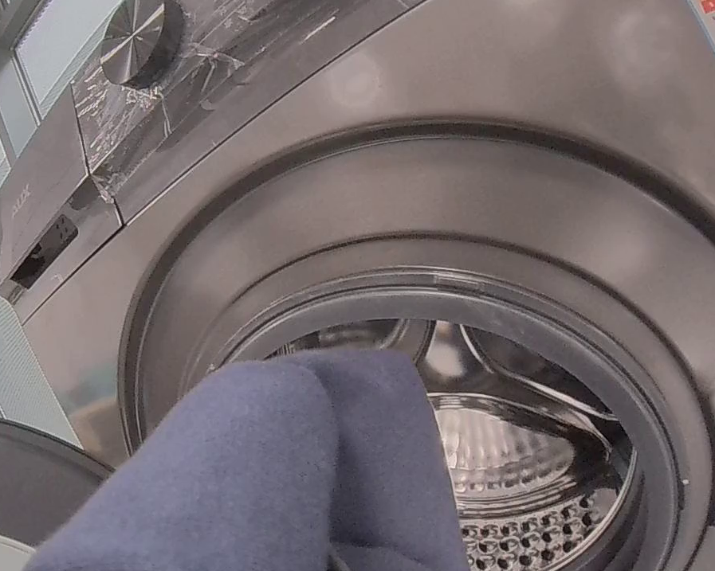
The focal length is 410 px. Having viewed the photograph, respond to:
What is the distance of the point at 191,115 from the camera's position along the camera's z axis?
19.7 centimetres

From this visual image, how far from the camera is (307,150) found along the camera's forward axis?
7.47 inches

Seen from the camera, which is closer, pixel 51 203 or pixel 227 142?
pixel 227 142

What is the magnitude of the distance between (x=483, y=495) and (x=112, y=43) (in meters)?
0.615

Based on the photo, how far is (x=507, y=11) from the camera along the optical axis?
0.489ft

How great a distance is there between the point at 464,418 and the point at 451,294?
38.1cm

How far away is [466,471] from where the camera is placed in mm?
528

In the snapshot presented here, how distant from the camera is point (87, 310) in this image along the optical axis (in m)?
0.266

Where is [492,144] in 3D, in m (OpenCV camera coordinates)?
(0.057, -0.058, 0.169)

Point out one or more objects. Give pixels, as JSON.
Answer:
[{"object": "navy garment", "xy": [212, 561]}]

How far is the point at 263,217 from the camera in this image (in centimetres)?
21.3

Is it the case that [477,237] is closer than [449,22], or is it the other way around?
[449,22]

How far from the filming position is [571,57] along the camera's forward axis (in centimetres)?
14.8

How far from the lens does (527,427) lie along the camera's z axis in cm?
49.4

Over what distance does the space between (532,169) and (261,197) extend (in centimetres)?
12.8

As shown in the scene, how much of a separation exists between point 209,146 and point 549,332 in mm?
186

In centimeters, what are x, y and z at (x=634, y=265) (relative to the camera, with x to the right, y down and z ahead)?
(11.8, -0.9, 16.5)
